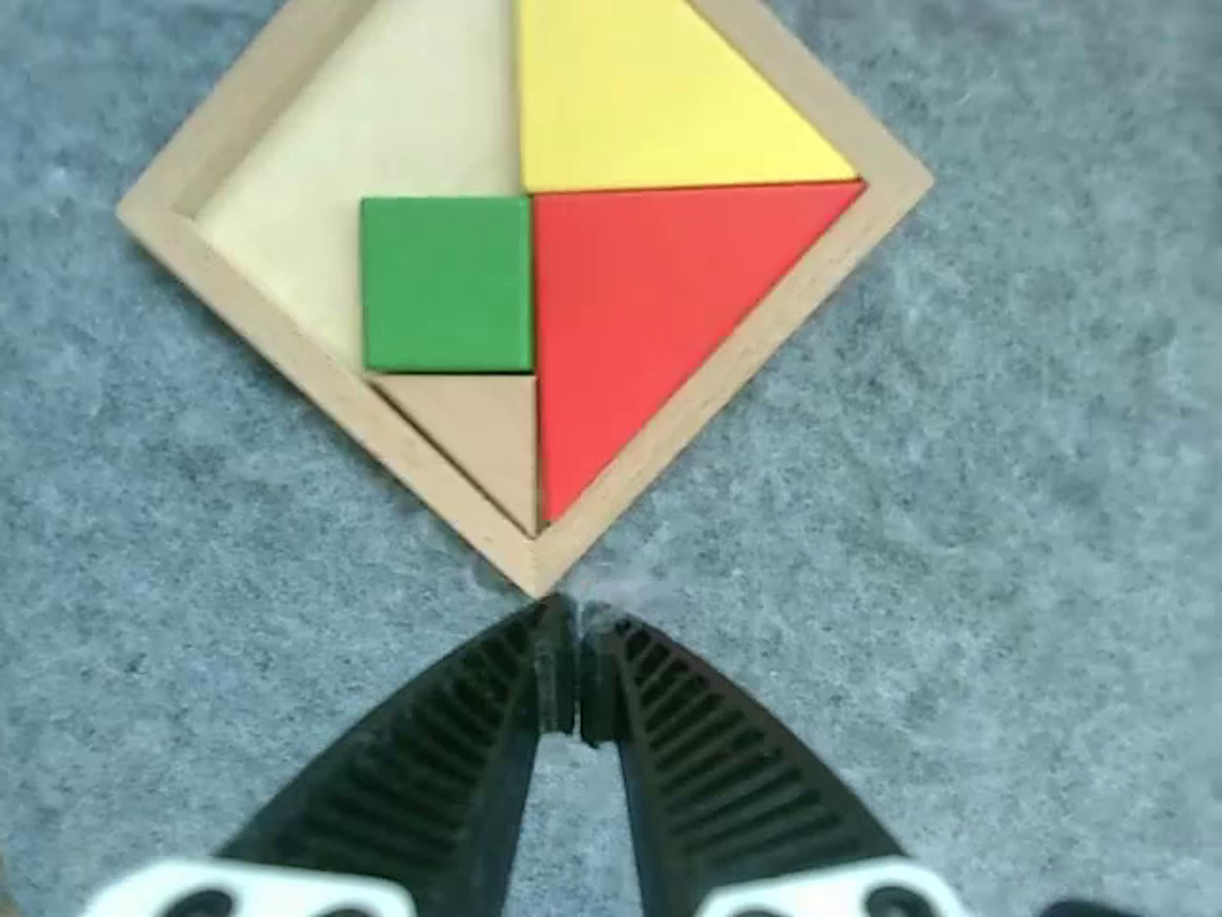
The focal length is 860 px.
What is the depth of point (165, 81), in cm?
18.4
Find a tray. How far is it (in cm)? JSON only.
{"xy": [287, 356], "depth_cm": 18.1}
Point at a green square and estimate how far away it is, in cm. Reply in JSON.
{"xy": [445, 283], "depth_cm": 17.7}
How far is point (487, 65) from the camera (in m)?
0.18
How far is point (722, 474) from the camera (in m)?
0.19
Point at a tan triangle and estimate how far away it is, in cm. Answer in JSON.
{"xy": [480, 428], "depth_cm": 18.3}
